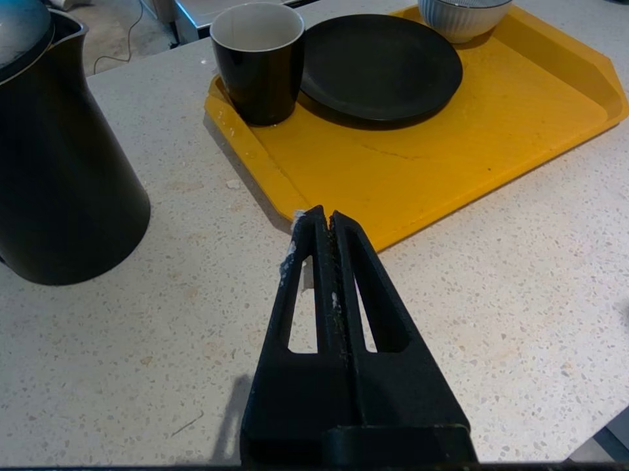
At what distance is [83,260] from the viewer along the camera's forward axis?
0.344 meters

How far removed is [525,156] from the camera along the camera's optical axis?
18.05 inches

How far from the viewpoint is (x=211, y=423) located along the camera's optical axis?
29.6 centimetres

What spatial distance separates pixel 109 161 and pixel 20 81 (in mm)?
101

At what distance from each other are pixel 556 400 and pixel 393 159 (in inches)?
10.22

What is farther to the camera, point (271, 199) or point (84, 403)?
point (271, 199)

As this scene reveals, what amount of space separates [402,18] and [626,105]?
0.915 ft

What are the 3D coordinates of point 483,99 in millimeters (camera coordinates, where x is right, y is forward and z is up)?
(198, 513, 160)

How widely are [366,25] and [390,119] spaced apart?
180 millimetres

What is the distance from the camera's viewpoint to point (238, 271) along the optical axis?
36.9cm

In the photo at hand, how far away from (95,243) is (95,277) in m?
0.039

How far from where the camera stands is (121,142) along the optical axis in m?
0.459

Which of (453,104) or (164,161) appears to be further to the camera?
(453,104)

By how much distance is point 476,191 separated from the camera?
41.4 centimetres

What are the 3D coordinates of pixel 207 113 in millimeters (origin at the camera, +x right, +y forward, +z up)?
(-115, 451, 131)

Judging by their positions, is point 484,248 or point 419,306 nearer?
point 419,306

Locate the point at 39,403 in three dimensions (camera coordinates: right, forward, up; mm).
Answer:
(-204, 299, -125)

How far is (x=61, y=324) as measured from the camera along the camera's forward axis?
335 millimetres

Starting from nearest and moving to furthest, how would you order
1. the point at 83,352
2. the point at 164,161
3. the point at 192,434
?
the point at 192,434, the point at 83,352, the point at 164,161

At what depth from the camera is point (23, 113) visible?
24.5 cm

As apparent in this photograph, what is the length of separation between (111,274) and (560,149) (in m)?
0.455

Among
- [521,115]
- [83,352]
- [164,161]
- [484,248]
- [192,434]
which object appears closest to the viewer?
[192,434]

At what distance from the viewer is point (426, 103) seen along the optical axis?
485mm
